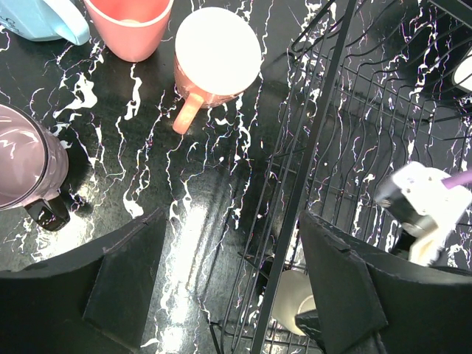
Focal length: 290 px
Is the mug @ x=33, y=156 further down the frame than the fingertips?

nope

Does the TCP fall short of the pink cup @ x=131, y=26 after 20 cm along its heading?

nope

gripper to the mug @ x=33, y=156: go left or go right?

left

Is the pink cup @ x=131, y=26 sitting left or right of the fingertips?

left

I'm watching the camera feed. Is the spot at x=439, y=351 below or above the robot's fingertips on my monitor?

below

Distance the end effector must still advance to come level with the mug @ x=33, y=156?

131 mm

